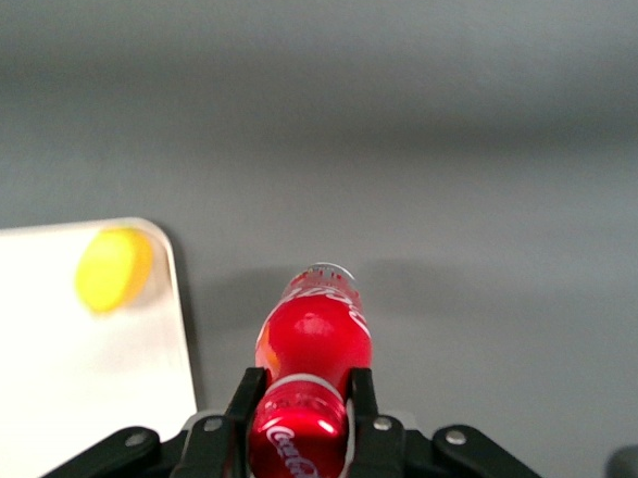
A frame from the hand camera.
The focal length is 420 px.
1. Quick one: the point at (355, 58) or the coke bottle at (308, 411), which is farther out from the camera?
the point at (355, 58)
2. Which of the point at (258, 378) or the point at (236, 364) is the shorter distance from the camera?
the point at (258, 378)
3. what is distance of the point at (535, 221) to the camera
around 40 cm
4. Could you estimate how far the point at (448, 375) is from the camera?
around 41 cm
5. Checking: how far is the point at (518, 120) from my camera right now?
around 39 cm
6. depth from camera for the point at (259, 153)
around 39 cm
